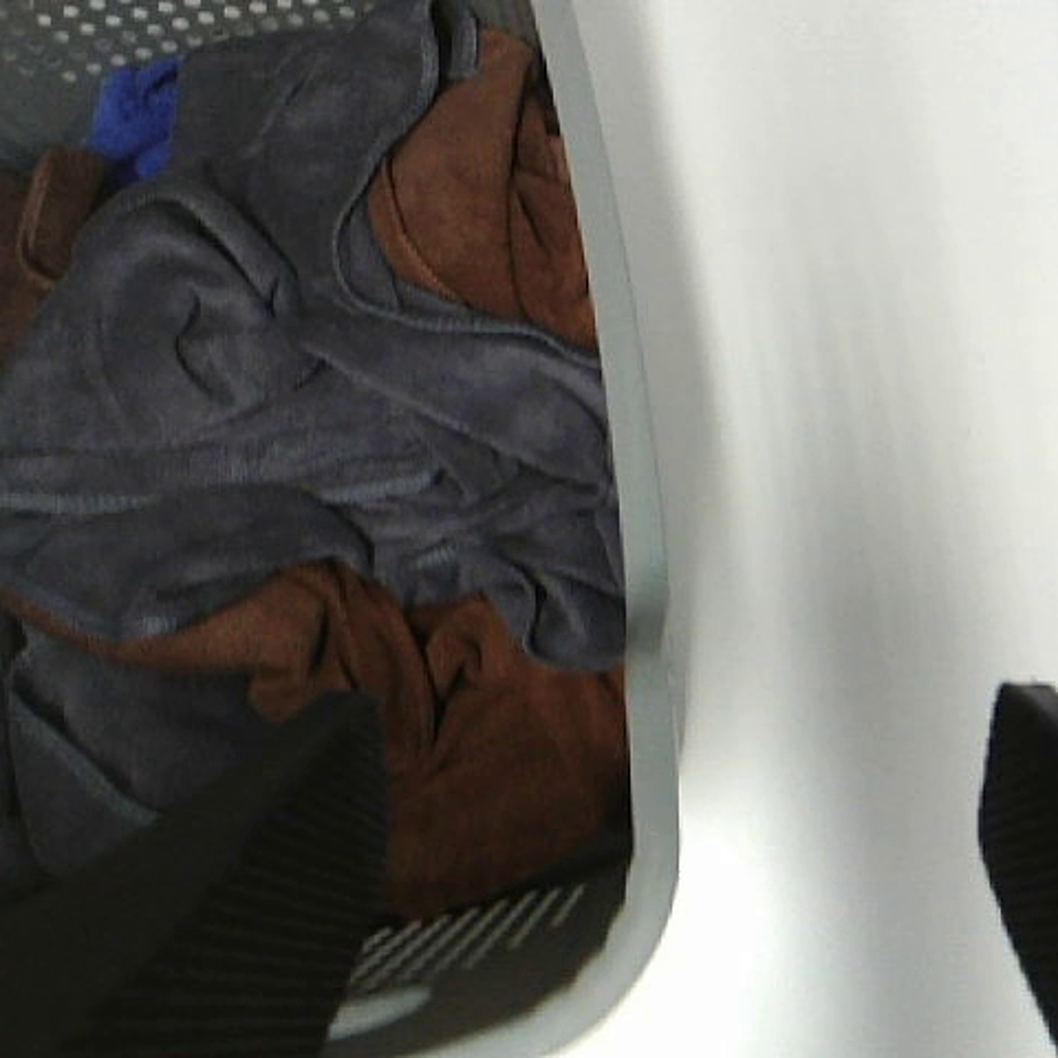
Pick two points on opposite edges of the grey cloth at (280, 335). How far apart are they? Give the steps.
Actual size ≈ 17.8 cm
Opposite edges: (29, 335), (549, 335)
Size in the image = 549 − 29 = 520 px
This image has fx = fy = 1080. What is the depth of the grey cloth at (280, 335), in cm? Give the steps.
Depth = focal length × actual size ÷ size in the image = 1080 × 17.8 ÷ 520 = 37.0 cm
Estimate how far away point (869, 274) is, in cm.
44.3
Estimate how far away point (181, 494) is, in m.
0.377
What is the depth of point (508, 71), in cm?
41.1
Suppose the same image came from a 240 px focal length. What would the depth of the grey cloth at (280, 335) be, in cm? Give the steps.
Depth = focal length × actual size ÷ size in the image = 240 × 17.8 ÷ 520 = 8.2 cm
